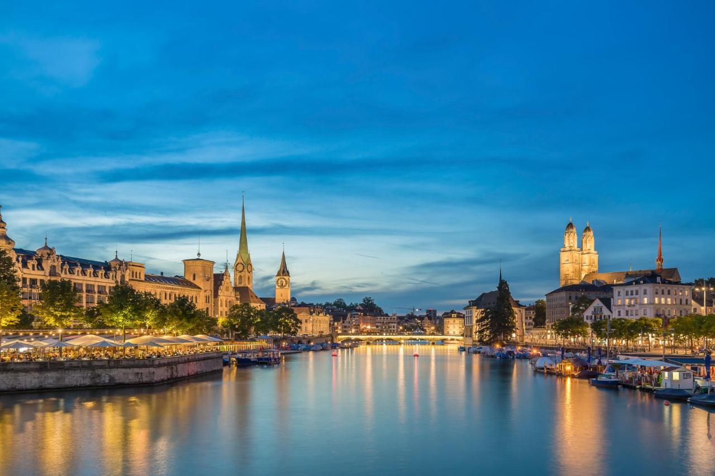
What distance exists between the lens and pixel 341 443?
48.3 meters

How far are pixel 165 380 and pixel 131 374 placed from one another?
5.63 m

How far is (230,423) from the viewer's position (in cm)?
5469

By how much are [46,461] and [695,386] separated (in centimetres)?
5531

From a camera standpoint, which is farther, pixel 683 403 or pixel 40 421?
pixel 683 403

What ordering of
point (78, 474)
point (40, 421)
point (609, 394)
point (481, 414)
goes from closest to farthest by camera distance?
point (78, 474), point (40, 421), point (481, 414), point (609, 394)

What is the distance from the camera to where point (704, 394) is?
211 feet

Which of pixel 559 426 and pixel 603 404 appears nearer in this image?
pixel 559 426

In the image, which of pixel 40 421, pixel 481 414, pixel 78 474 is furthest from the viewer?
pixel 481 414

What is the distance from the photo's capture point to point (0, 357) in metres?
67.2

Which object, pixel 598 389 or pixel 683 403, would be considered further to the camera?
pixel 598 389

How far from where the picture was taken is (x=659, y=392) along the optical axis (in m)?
67.8

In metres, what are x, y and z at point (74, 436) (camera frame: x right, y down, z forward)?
(-18.16, 12.70, 46.69)

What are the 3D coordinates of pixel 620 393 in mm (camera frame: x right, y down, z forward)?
(26911, 15901, 74625)

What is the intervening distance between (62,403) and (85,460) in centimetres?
2198

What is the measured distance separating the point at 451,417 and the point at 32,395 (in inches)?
1445

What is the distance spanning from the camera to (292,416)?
6016 cm

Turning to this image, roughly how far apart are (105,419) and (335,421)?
17.5m

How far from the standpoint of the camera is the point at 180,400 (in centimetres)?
6494

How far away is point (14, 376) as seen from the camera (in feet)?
213

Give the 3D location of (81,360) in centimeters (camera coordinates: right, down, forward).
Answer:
(-2626, 1171, 6944)

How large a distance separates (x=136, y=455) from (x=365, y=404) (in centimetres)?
3018

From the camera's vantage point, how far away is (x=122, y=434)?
47.6 metres
